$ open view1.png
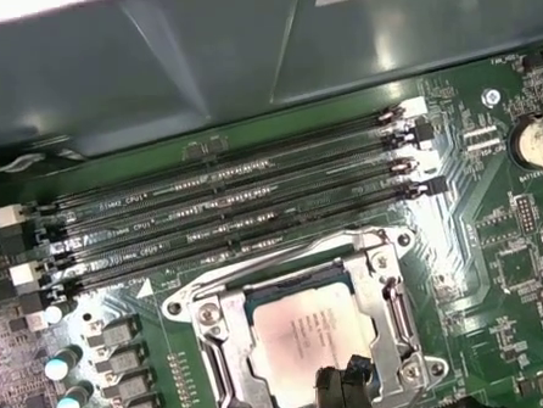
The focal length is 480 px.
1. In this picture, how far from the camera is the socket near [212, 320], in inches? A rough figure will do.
7 inches
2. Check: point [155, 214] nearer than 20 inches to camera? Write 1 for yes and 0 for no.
1
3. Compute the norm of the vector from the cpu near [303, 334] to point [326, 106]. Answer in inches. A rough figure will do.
4 inches
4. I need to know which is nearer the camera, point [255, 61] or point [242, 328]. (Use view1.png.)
point [255, 61]
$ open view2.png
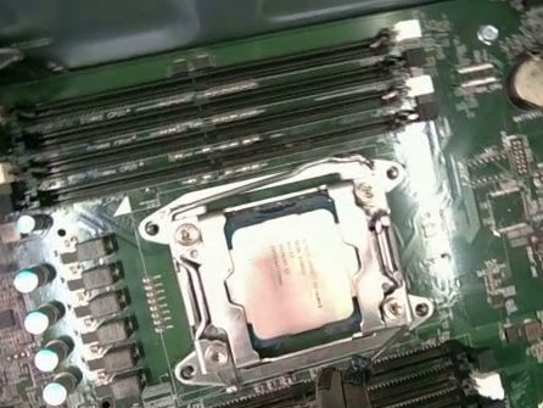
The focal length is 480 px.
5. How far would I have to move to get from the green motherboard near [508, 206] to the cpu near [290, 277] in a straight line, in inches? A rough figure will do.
4 inches
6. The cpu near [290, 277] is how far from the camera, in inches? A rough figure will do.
7 inches
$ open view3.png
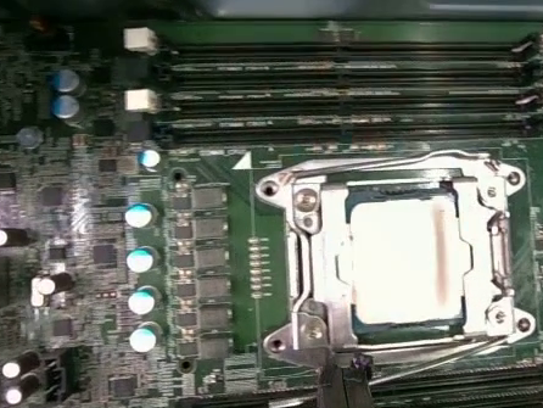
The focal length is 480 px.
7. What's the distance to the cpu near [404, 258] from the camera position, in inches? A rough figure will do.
7 inches
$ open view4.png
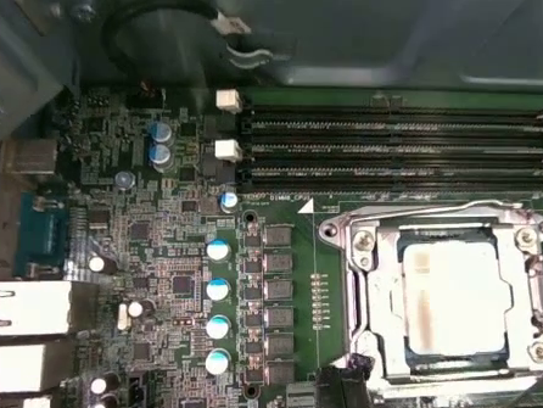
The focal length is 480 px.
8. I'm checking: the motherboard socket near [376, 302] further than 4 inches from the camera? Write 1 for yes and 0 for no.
1
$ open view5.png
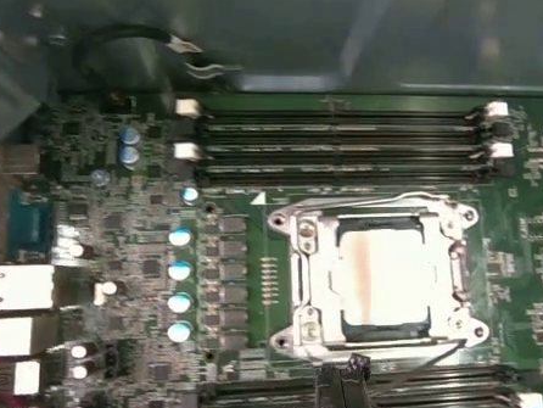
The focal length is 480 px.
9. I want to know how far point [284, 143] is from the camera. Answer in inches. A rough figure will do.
9 inches
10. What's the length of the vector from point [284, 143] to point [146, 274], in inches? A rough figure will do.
3 inches
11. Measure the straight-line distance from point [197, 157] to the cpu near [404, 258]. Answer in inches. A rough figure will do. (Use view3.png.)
3 inches
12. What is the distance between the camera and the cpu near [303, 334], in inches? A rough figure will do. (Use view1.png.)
7 inches
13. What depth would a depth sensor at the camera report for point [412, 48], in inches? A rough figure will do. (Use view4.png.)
7 inches
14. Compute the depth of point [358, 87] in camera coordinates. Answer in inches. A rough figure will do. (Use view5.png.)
9 inches
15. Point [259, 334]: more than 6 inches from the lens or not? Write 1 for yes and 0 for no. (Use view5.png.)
1
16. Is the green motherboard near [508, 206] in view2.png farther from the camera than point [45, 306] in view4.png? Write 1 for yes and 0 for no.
1
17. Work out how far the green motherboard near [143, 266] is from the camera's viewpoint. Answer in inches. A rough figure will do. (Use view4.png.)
8 inches
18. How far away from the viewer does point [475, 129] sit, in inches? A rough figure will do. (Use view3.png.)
7 inches
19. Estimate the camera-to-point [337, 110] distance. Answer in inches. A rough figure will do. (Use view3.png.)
7 inches
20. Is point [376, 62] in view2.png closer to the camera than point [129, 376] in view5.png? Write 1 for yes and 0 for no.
1
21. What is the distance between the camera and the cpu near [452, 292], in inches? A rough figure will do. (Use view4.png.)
7 inches
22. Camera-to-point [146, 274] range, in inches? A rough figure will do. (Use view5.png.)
9 inches
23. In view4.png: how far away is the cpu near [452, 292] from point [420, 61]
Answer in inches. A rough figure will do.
4 inches
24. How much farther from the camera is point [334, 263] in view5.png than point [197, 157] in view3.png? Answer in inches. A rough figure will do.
2 inches
